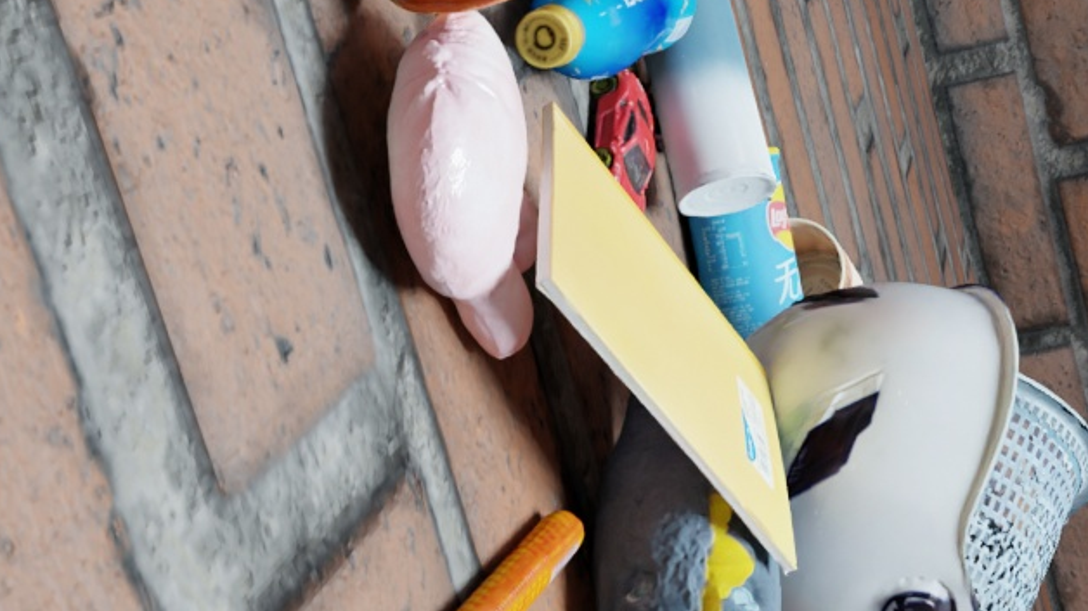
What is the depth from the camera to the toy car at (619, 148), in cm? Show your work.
Opposite edges: (630, 69), (630, 198)
Actual size parallel to the image plane: about 7.5 cm
Size in pixels = 198 - 69 = 129 px
Focal length: about 1590 px
Distance = focal length * actual size / size in pixels = 1590 * 7.5 / 129 = 92.4 cm
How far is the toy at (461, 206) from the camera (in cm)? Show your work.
Opposite edges: (458, 12), (491, 357)
Actual size parallel to the image plane: about 14.7 cm
Size in pixels = sqrt((491 - 458)^2 + (357 - 12)^2) = 347 px
Distance = focal length * actual size / size in pixels = 1590 * 14.7 / 347 = 67.4 cm
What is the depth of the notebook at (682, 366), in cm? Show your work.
Opposite edges: (554, 104), (789, 571)
Actual size parallel to the image plane: about 24.8 cm
Size in pixels = sqrt((789 - 554)^2 + (571 - 104)^2) = 523 px
Distance = focal length * actual size / size in pixels = 1590 * 24.8 / 523 = 75.4 cm
